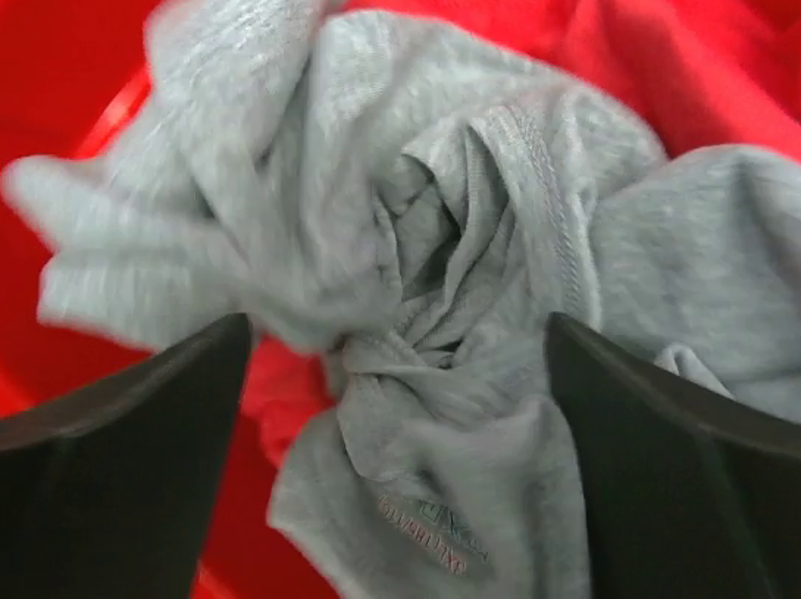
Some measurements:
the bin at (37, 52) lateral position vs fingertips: Left: 12.4 cm.
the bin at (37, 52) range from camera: 19.6 cm.
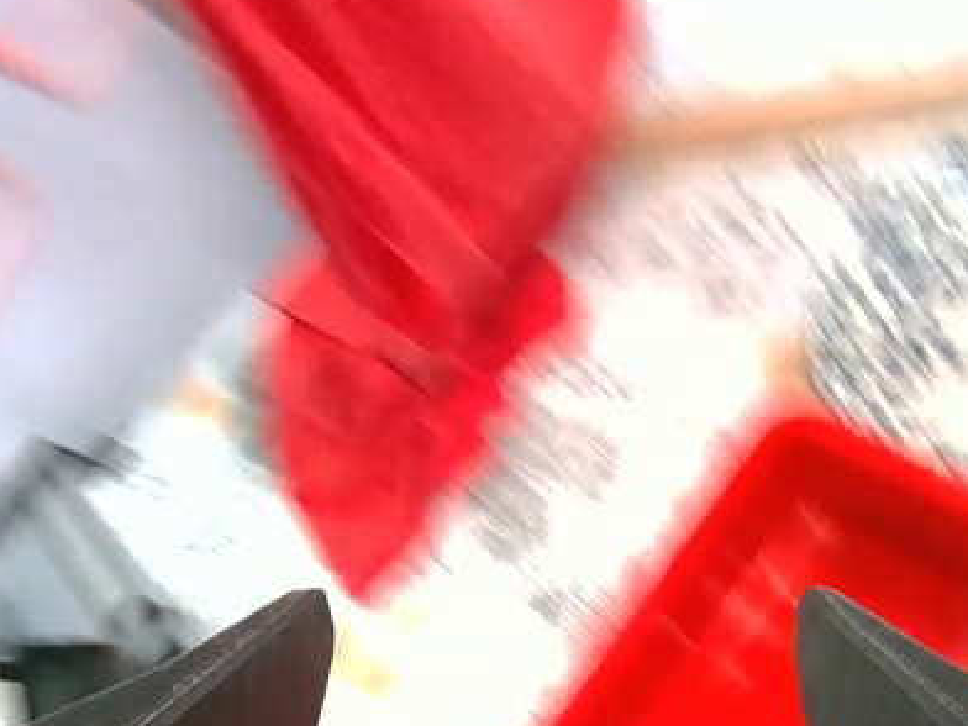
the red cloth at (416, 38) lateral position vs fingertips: Left: 6.4 cm.
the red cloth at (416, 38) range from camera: 40.2 cm.
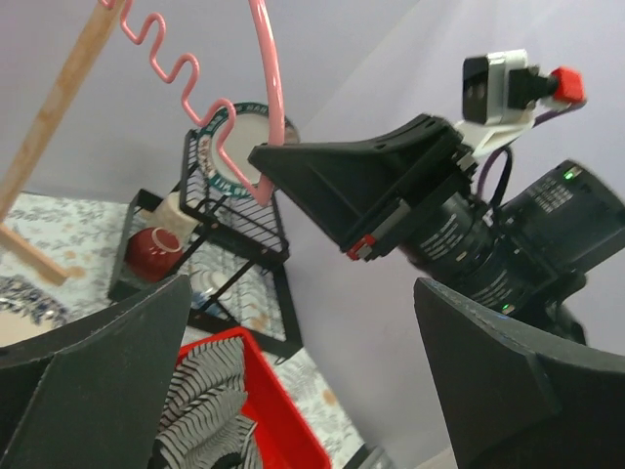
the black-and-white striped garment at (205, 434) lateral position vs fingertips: Left: 12.6 cm.
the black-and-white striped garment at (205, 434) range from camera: 48.8 cm.
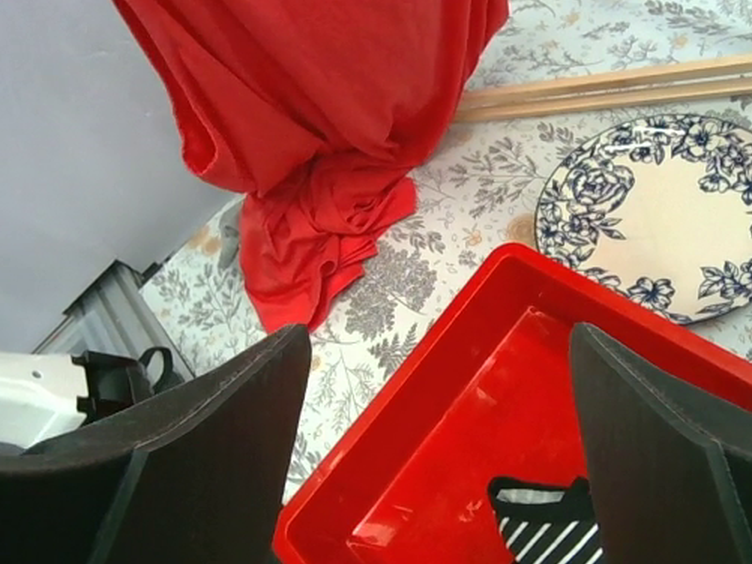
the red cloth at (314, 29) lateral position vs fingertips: Left: 10.0 cm.
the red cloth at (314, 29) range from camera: 45.3 cm.
